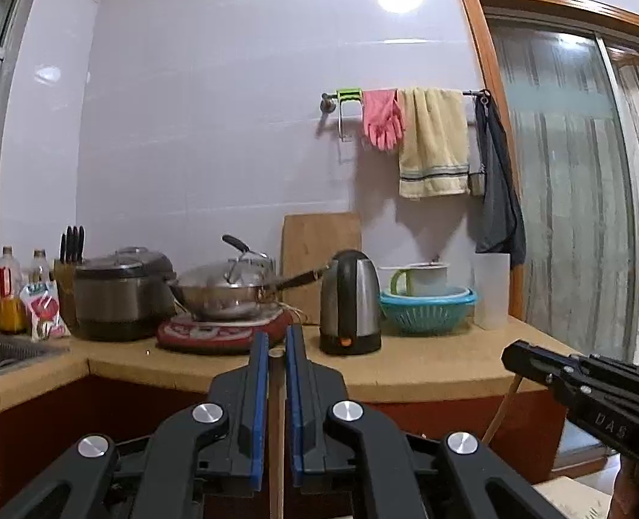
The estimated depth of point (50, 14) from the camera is 103 centimetres.
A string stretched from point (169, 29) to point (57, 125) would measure 65 centimetres.
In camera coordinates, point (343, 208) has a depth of 122 centimetres.
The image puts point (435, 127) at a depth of 107 centimetres.
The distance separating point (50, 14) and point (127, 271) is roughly 130 centimetres.
